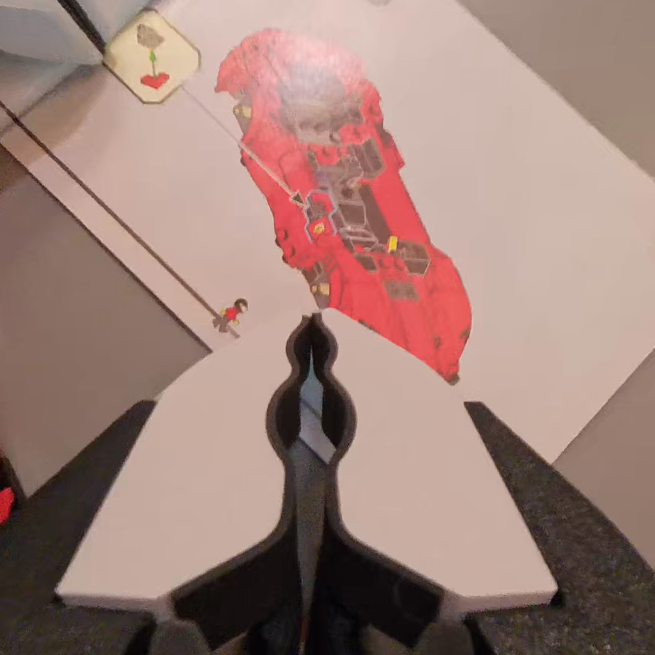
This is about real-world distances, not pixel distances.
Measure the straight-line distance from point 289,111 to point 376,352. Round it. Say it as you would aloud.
Eight centimetres.

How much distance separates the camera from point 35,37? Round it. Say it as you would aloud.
Thirteen centimetres.

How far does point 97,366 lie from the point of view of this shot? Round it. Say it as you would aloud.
Fourteen centimetres.

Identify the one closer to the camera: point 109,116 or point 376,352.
Point 376,352.

